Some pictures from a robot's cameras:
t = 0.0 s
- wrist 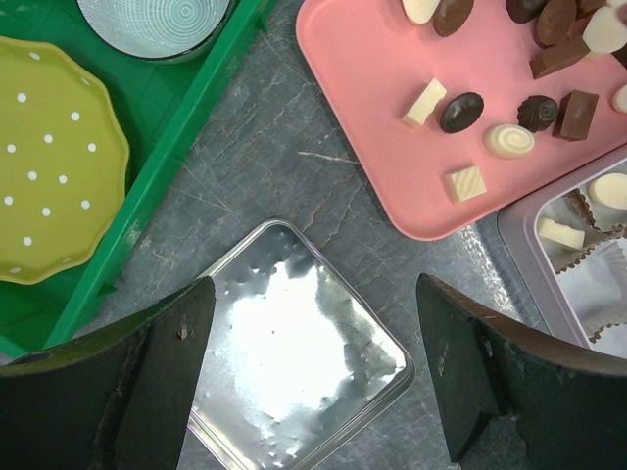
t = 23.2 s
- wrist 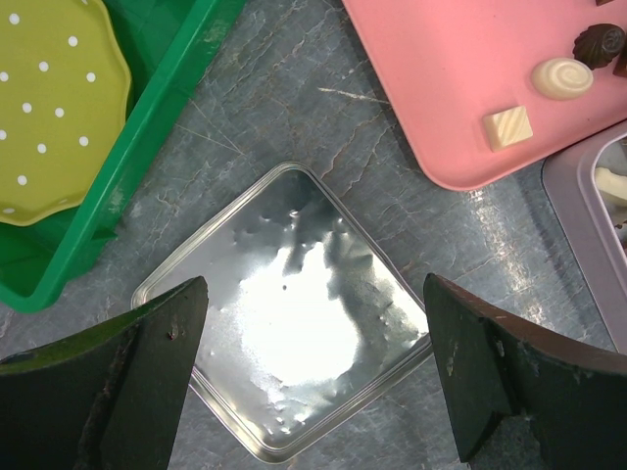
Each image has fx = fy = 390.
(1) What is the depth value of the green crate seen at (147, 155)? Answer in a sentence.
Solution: The camera is separated from the green crate seen at (147, 155) by 0.278 m.
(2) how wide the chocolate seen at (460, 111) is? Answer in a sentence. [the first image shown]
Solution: The true width of the chocolate seen at (460, 111) is 0.025 m.
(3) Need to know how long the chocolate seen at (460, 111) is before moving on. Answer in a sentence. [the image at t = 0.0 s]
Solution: Based on the photo, the length of the chocolate seen at (460, 111) is estimated at 0.036 m.
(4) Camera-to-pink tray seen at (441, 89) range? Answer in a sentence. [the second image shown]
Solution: The camera's distance to the pink tray seen at (441, 89) comes out to 0.276 m.
